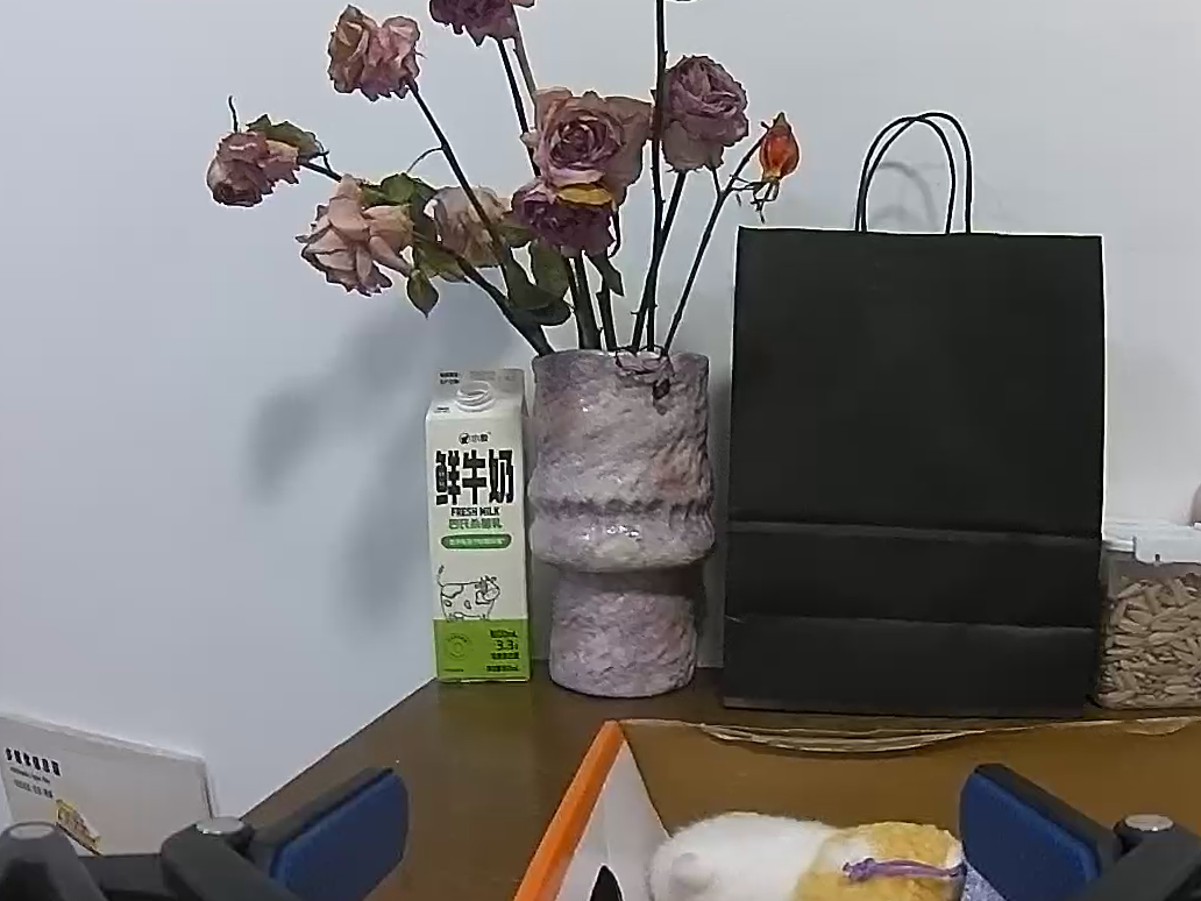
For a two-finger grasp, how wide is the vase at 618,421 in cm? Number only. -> 12.5
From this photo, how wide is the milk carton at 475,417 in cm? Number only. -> 7.0
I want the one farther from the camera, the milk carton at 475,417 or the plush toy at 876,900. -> milk carton
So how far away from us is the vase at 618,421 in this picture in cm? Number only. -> 56.2
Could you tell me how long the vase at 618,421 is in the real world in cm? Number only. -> 23.5
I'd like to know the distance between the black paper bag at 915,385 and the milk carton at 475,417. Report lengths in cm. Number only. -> 30.6
